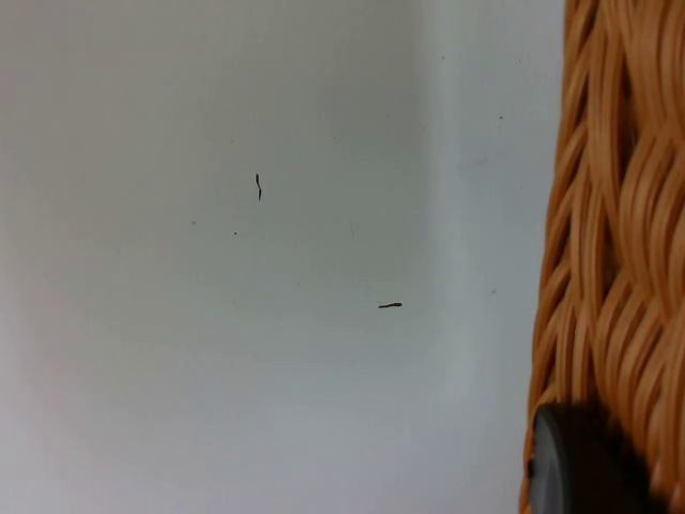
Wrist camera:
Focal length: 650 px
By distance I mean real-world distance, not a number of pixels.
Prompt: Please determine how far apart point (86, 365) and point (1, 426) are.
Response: 0.05 meters

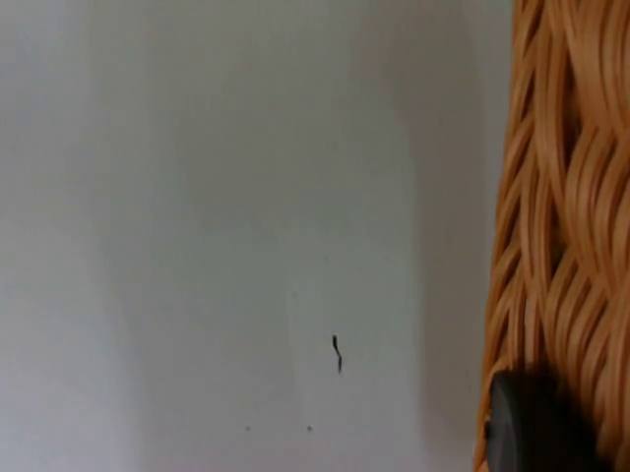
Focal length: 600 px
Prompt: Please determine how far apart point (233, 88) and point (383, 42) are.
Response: 0.05 meters

